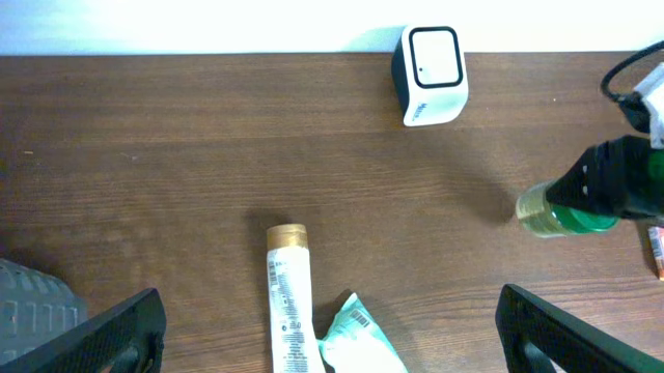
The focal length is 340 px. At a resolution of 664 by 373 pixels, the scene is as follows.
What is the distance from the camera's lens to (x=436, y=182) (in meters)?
0.48

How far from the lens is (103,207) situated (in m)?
0.41

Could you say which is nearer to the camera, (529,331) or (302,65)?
(529,331)

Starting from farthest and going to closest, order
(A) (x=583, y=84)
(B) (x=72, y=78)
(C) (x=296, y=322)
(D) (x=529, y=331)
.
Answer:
(A) (x=583, y=84)
(B) (x=72, y=78)
(C) (x=296, y=322)
(D) (x=529, y=331)

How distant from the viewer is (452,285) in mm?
434

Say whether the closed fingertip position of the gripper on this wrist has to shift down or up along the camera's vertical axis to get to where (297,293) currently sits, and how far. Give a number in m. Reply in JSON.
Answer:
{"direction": "down", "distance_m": 0.081}

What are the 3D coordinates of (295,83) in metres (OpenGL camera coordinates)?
(-0.059, 0.157, -0.509)

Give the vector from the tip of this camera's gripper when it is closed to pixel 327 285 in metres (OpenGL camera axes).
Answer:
(-0.007, -0.087, -0.318)

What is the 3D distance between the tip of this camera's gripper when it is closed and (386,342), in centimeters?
31.0

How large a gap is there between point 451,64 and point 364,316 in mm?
351

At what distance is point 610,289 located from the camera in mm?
459

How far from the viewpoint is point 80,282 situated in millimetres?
379

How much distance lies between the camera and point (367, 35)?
0.52 meters

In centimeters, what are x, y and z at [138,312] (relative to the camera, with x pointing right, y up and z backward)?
(-4.9, -3.1, -8.4)

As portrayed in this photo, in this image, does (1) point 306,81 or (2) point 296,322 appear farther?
(1) point 306,81

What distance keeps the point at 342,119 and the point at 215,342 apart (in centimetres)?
33.4

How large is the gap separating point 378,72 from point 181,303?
429mm

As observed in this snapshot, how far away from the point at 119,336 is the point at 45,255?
0.42 meters

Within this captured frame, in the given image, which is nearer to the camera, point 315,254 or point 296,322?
point 296,322

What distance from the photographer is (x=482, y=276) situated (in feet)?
1.45

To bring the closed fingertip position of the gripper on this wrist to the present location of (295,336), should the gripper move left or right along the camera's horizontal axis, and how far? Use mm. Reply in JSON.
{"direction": "left", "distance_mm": 40}

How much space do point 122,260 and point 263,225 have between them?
0.546ft

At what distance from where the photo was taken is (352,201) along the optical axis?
0.46 metres

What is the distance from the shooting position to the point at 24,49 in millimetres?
464

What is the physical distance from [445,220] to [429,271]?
0.252 ft

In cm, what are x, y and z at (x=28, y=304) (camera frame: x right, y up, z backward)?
(-24.1, -9.2, -26.3)

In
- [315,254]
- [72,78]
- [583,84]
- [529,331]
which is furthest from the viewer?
[583,84]
